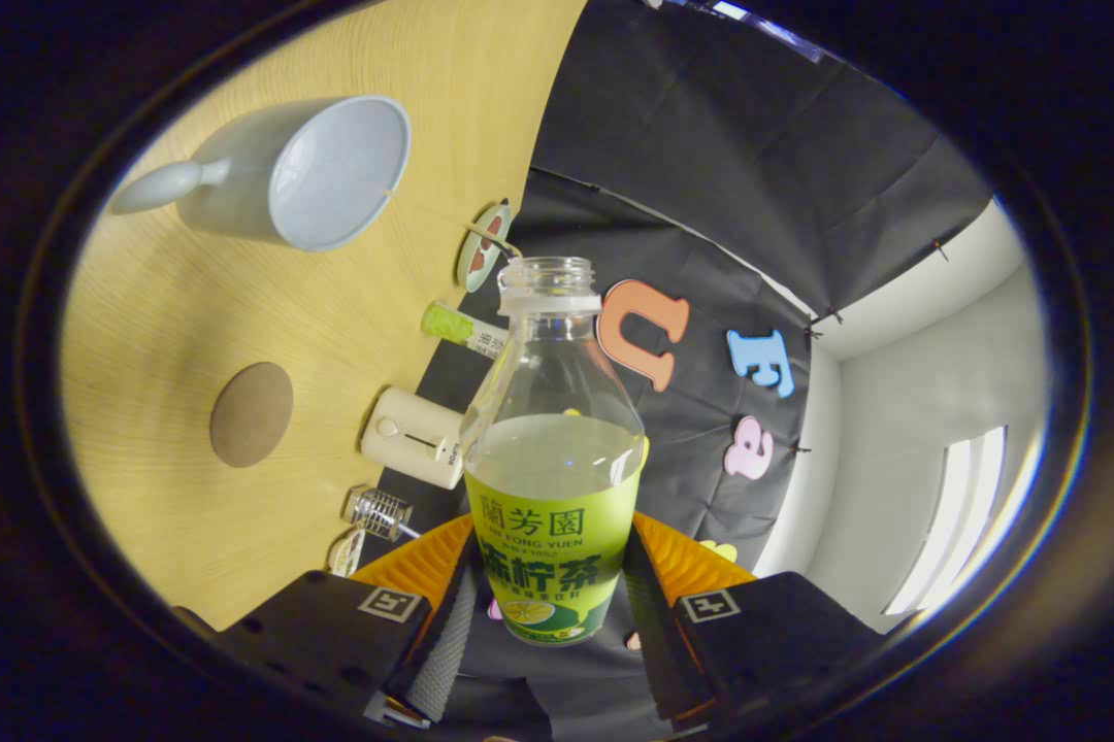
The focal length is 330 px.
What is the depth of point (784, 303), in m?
1.131
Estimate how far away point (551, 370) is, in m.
0.102
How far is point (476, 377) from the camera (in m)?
0.781
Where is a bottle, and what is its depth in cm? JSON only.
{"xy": [554, 446], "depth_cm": 9.3}
